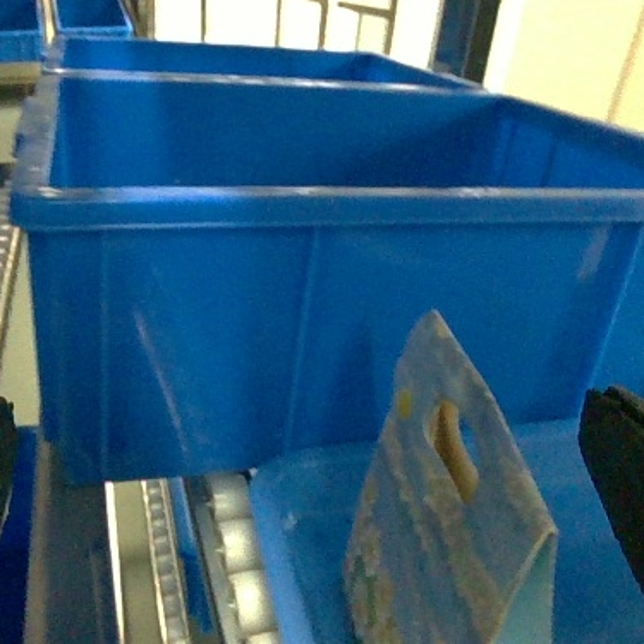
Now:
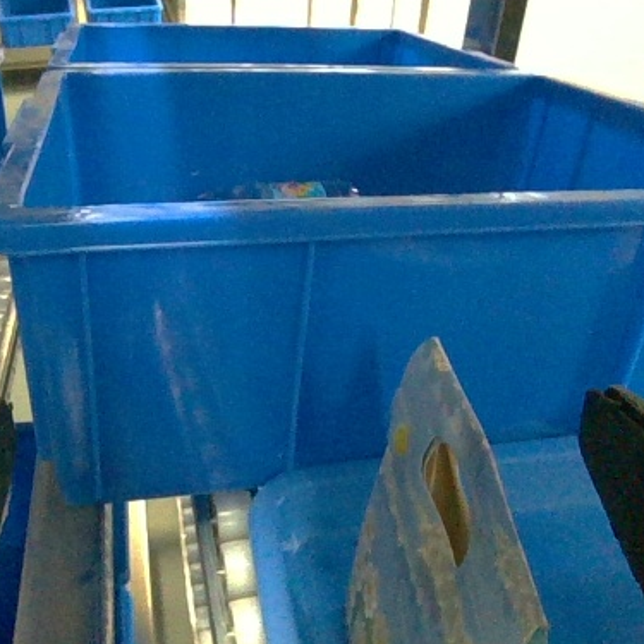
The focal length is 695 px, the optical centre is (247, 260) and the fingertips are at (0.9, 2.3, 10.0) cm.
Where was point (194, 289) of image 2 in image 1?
[206, 270]
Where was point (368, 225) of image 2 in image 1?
[366, 212]
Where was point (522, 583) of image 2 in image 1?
[532, 500]
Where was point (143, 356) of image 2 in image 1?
[155, 335]
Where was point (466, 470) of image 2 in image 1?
[470, 421]
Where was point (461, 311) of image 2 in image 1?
[446, 300]
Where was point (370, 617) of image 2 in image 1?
[371, 575]
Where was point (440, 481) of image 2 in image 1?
[441, 439]
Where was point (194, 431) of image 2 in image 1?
[199, 412]
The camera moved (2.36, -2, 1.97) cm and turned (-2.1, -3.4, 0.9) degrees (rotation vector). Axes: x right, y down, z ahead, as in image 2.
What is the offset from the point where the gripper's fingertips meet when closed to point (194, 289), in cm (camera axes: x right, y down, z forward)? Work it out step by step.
In image 1: (206, 270)
Lens distortion: small
With the camera's turn undone = (206, 270) rotated by (2.1, 3.4, -0.9) degrees = (247, 245)
Parallax in x = 247 − 194 = 53 px
Pixels from centre = 247 − 247 = 0 px
Depth = (focal length × move right − pixels from centre × move ahead) / parallax = (695 × 2.36 − 0 × 1.97) / 53 = (1640.2 − 0) / 53 = 1640.2 / 53 = 30.9 cm
Right of the camera = (x − centre x) × depth / focal length = (194 − 247) × 30.9 / 695 = -2.4 cm
Down from the camera = (y − centre y) × depth / focal length = (289 − 260) × 30.9 / 695 = 1.3 cm
Offset = (right, down, depth) − fingertips = (-2.4, 1.3, 30.9) − (0.9, 2.3, 10.0) = (-3.3, -1.0, 20.9) cm
Would closing now pinch that exact spot? no
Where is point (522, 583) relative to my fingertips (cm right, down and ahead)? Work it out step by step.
In image 1: (532, 500)
Lens distortion: small
With the camera's turn undone = (532, 500) rotated by (2.1, 3.4, -0.9) degrees = (581, 473)
Parallax in y = 473 − 583 = -110 px
Pixels from centre = 473 − 260 = 213 px
Depth = (focal length × move down − pixels from centre × move ahead) / parallax = (695 × (-2) − 213 × 1.97) / (-110) = (-1390 − 419.61) / (-110) = -1809.61 / (-110) = 16.5 cm
Right of the camera = (x − centre x) × depth / focal length = (522 − 247) × 16.5 / 695 = 6.5 cm
Down from the camera = (y − centre y) × depth / focal length = (583 − 260) × 16.5 / 695 = 7.7 cm
Offset = (right, down, depth) − fingertips = (6.5, 7.7, 16.5) − (0.9, 2.3, 10.0) = (5.6, 5.4, 6.5) cm
Would closing now pinch that exact spot? no
